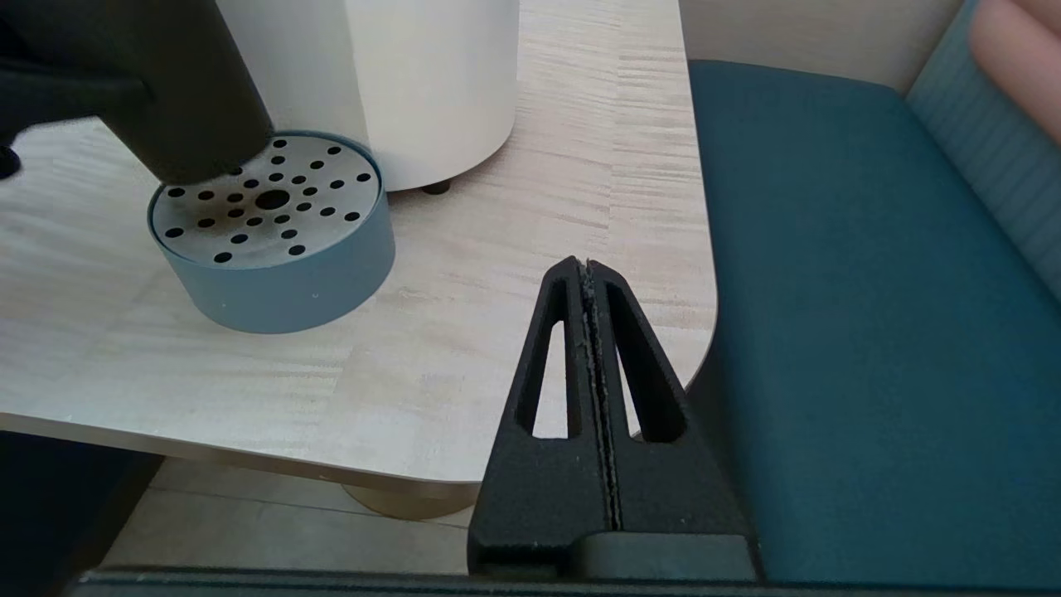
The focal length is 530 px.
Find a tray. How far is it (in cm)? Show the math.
Location: (273, 249)
Edges: (182, 283), (385, 188)
Span in the image = √((385 - 182)² + (283 - 188)²) = 224 px
Actual span ≈ 11.4 cm
Distance from the camera = focal length · actual span / span in the image = 530 · 11.4 / 224 = 27.0 cm
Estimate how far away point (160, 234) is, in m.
0.268
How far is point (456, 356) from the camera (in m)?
0.285
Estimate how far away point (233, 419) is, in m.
0.253
